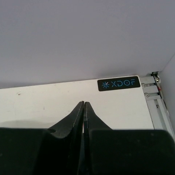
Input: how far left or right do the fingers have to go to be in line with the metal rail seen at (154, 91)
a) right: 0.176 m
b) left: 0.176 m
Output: a) right: 0.176 m
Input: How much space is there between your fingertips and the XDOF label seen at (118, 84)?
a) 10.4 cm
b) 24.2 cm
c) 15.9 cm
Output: b) 24.2 cm
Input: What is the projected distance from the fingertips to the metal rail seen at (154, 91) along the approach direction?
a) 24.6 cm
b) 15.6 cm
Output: b) 15.6 cm
